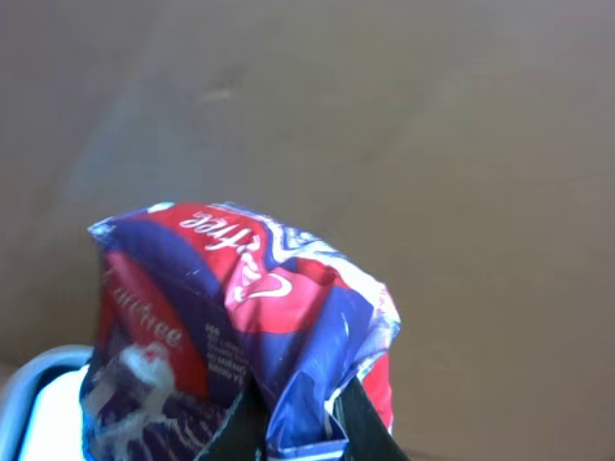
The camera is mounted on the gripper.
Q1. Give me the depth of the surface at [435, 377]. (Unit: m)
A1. 0.420 metres

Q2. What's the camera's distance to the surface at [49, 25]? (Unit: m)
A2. 0.189 metres

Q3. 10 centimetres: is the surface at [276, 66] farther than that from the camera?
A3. yes

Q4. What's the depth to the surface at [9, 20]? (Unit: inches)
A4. 7.3 inches

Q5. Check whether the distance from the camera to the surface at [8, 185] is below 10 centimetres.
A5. no

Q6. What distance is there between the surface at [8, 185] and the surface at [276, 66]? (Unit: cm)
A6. 15.8 centimetres

